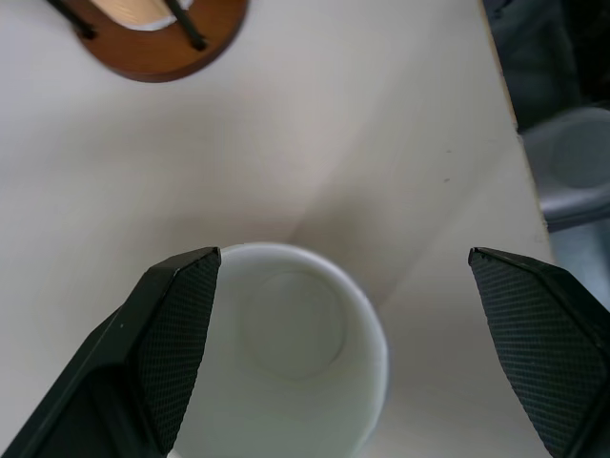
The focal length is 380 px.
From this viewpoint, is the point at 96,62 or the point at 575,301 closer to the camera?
the point at 575,301

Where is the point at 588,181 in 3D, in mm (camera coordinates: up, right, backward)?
(41, 235, -309)

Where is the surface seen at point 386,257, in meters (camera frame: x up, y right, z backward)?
(-0.013, 0.041, -0.191)

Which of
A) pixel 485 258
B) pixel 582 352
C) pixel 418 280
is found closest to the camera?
pixel 582 352

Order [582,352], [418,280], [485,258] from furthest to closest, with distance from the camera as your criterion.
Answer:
[418,280] > [485,258] > [582,352]

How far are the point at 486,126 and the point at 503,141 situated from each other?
0.012 m

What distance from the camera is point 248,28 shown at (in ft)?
0.680

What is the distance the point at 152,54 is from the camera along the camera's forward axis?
20.1 cm

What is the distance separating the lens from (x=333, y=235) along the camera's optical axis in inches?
7.64

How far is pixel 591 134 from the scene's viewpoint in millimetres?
303

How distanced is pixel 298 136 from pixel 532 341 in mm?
152

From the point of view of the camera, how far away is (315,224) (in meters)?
0.195

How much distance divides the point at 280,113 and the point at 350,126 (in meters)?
0.038

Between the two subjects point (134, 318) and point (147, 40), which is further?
point (147, 40)

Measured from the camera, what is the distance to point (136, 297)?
2.74 inches

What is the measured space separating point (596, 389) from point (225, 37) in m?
0.208

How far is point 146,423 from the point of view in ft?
0.206

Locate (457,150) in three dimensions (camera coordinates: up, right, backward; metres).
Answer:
(0.041, 0.079, -0.193)

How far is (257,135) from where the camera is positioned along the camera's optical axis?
0.202 meters

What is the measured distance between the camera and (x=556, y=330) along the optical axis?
6.8cm

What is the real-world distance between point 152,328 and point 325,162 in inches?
5.88

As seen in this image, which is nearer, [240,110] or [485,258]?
[485,258]

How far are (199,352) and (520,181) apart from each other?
0.177 meters
